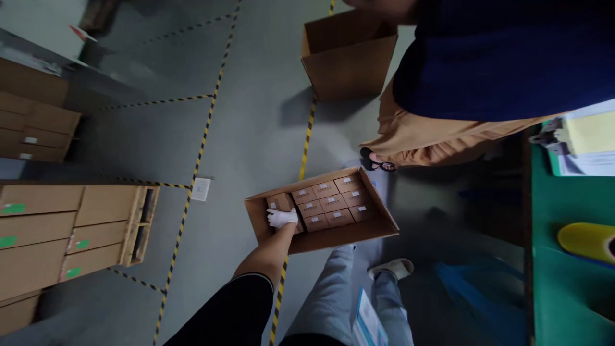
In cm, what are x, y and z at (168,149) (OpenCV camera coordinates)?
(-173.9, -43.0, 185.1)

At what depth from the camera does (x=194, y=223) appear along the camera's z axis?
1.57 metres

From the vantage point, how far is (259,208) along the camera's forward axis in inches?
26.02

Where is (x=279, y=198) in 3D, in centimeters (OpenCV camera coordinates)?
(-14.6, 13.8, 72.0)

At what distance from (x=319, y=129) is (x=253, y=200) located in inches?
36.99

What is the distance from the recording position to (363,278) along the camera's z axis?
1068 millimetres

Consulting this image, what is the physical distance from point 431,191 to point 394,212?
0.31m

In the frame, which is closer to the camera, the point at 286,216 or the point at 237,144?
the point at 286,216

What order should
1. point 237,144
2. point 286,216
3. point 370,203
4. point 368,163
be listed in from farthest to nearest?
1. point 237,144
2. point 368,163
3. point 370,203
4. point 286,216

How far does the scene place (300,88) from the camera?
4.245 feet

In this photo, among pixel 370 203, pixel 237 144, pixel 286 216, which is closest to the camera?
pixel 286 216

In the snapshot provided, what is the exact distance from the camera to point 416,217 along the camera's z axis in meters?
1.02

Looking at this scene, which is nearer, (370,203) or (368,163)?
(370,203)

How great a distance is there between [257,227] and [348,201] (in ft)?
1.44

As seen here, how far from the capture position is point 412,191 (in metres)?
1.06

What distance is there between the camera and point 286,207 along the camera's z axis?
68.4 centimetres

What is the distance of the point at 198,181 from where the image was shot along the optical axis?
1598mm

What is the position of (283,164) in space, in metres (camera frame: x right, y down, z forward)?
(-0.228, -0.127, 1.279)

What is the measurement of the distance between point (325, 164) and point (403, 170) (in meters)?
0.57

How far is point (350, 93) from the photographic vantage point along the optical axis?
107.6cm

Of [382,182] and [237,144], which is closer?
[382,182]

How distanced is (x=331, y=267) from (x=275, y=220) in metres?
0.41

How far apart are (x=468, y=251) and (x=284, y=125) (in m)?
1.70
